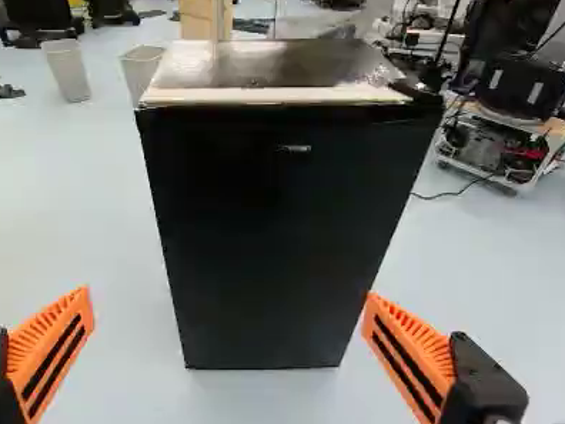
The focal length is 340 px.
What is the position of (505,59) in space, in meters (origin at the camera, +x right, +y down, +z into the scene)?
(0.954, -0.657, 1.637)

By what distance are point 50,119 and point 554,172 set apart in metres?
3.16

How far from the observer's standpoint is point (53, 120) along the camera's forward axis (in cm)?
220.8

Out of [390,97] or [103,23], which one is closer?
[390,97]

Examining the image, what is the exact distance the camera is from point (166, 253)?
0.68 m

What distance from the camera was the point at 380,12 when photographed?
3.15 metres

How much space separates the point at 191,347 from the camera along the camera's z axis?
2.974 feet

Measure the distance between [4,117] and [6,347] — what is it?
290.8cm

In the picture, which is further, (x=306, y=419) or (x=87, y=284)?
(x=87, y=284)

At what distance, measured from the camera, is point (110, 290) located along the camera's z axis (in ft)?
3.81

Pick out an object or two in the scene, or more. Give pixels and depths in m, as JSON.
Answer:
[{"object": "fridge", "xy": [268, 240], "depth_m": 0.685}]

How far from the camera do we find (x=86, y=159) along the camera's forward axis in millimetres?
1846

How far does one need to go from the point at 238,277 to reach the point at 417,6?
2.54m

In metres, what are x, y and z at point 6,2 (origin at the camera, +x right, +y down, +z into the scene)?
(-3.085, -2.368, 3.443)

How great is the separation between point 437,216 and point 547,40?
3.014ft

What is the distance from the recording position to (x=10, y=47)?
3631 mm

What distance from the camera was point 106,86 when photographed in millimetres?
2776

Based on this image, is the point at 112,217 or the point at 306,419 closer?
the point at 306,419
